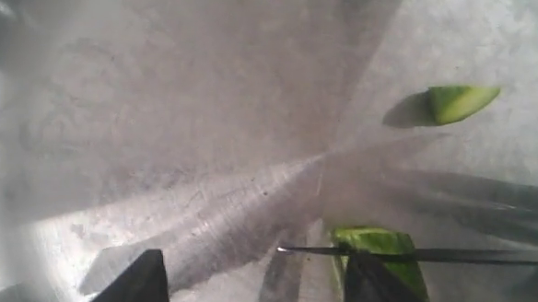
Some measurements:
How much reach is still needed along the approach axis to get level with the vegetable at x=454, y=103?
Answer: 6.1 centimeters
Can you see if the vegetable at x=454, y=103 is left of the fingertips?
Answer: no
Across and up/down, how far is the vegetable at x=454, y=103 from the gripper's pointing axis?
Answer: right 7.2 centimeters; up 3.4 centimeters
